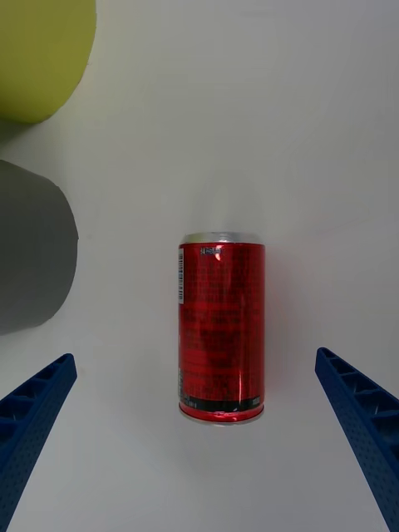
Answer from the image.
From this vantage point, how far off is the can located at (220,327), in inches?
7 inches.
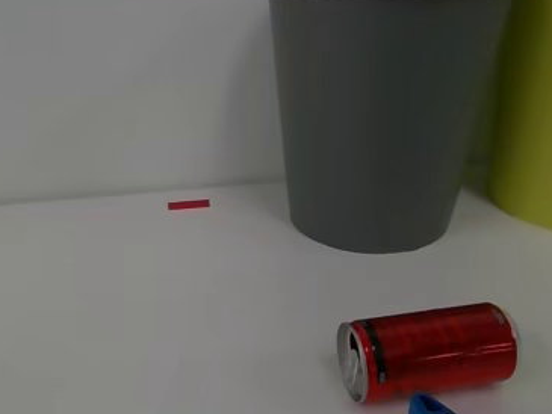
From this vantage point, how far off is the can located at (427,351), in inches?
14 inches.
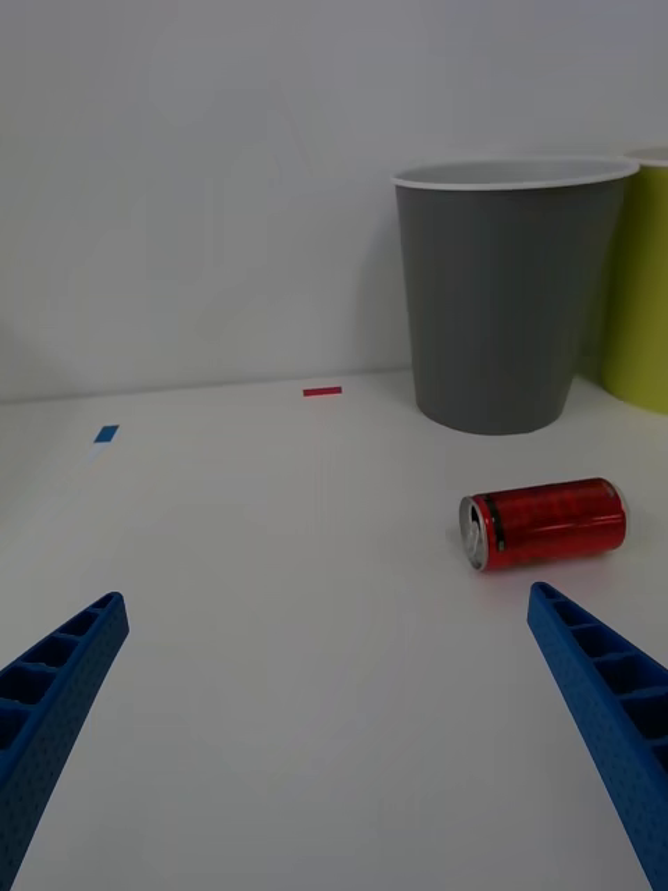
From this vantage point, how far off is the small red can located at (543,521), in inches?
14 inches.
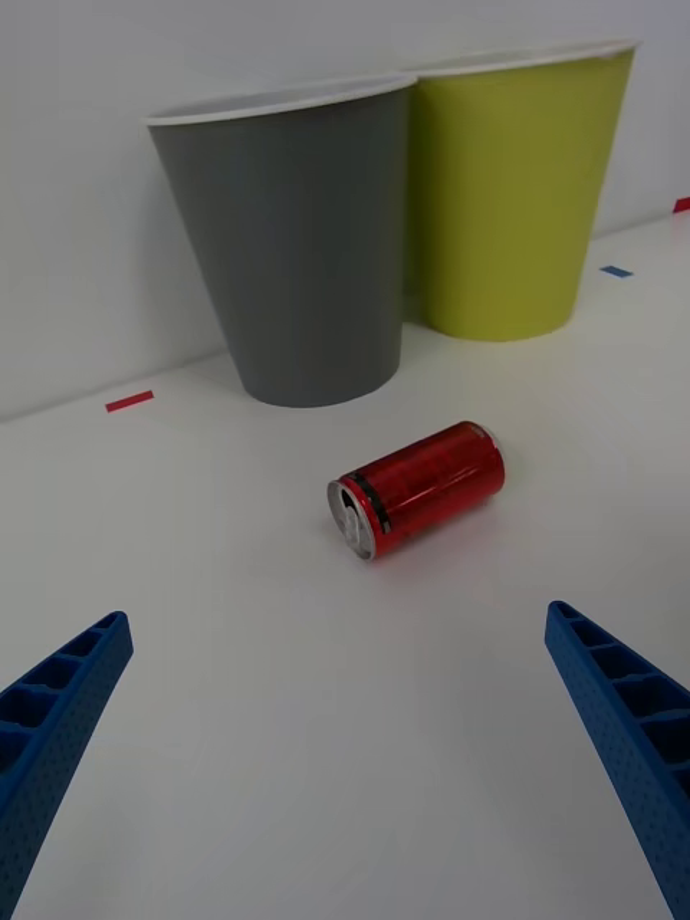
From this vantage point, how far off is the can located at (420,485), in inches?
13 inches.
